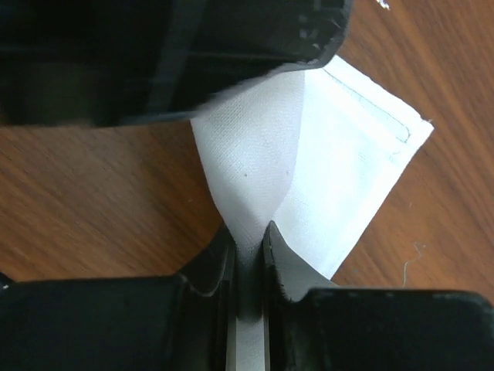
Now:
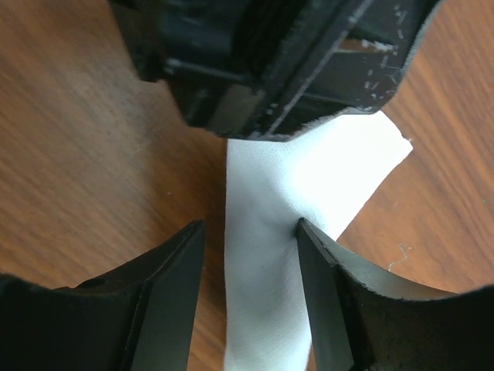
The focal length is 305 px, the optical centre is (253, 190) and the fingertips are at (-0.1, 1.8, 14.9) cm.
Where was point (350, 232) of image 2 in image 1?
[368, 234]
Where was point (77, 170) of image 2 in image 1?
[99, 181]
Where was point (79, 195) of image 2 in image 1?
[101, 205]
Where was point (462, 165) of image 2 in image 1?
[473, 163]
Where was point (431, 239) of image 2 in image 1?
[445, 237]
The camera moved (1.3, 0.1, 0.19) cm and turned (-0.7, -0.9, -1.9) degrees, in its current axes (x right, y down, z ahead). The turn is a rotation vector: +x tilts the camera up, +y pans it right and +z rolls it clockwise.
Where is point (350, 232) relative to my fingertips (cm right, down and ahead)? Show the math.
In image 1: (368, 234)
Lens distortion: small
With the camera's turn undone = (368, 234) rotated by (0.7, 0.9, 1.9) degrees = (372, 234)
Parallax in x = 372 - 350 = 22 px
Pixels from centre = 372 - 253 = 119 px
Depth = (focal length × move right - pixels from centre × move ahead) / parallax = (305 × 1.3 - 119 × 0.19) / 22 = (396.5 - 22.61) / 22 = 373.89 / 22 = 17.0 cm
Right of the camera = (x - centre x) × depth / focal length = (350 - 253) × 17.0 / 305 = 5.4 cm
Down from the camera = (y - centre y) × depth / focal length = (232 - 190) × 17.0 / 305 = 2.3 cm
Offset = (right, down, depth) - fingertips = (5.4, 2.3, 17.0) - (-0.1, 1.8, 14.9) = (5.5, 0.5, 2.1) cm
Between the fingers? no
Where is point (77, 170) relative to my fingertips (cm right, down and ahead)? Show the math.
In image 1: (99, 181)
Lens distortion: small
With the camera's turn undone = (99, 181) rotated by (0.7, 0.9, 1.9) degrees = (105, 172)
Parallax in x = 105 - 77 = 28 px
Pixels from centre = 105 - 253 = -148 px
Depth = (focal length × move right - pixels from centre × move ahead) / parallax = (305 × 1.3 - (-148) × 0.19) / 28 = (396.5 - (-28.12)) / 28 = 424.62 / 28 = 15.2 cm
Right of the camera = (x - centre x) × depth / focal length = (77 - 253) × 15.2 / 305 = -8.8 cm
Down from the camera = (y - centre y) × depth / focal length = (170 - 190) × 15.2 / 305 = -1.0 cm
Offset = (right, down, depth) - fingertips = (-8.8, -1.0, 15.2) - (-0.1, 1.8, 14.9) = (-8.7, -2.8, 0.3) cm
Between the fingers? no
